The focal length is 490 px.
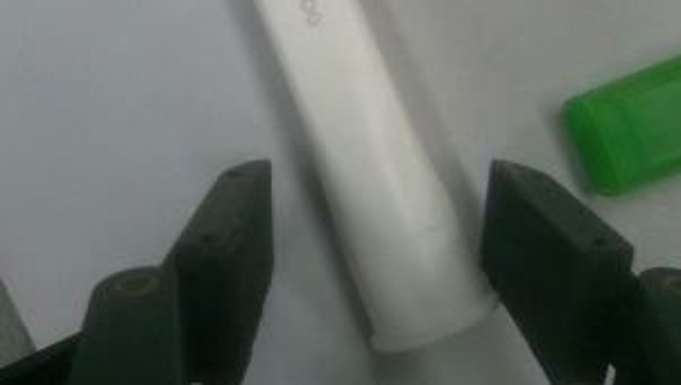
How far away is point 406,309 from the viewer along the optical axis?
91 millimetres

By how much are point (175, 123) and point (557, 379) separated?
9.2cm

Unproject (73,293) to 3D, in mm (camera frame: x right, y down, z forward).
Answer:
(-61, 23, 113)

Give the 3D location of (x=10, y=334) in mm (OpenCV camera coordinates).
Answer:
(-149, 64, 223)

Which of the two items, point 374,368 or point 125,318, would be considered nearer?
point 125,318

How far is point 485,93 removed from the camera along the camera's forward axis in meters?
0.116

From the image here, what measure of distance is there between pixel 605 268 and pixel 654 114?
5.5 cm

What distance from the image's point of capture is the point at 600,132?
105 mm

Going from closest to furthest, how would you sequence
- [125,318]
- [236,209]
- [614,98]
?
1. [125,318]
2. [236,209]
3. [614,98]

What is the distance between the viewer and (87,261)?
0.371ft

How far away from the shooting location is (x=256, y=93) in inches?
4.52

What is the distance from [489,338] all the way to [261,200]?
0.064 metres

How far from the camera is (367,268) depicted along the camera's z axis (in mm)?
94

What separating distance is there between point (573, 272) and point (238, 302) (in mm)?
45

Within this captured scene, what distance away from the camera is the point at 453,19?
0.380ft

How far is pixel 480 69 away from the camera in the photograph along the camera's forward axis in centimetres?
11.6

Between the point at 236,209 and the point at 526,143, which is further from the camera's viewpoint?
the point at 526,143

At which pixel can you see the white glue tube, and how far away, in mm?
(365, 164), 92 mm
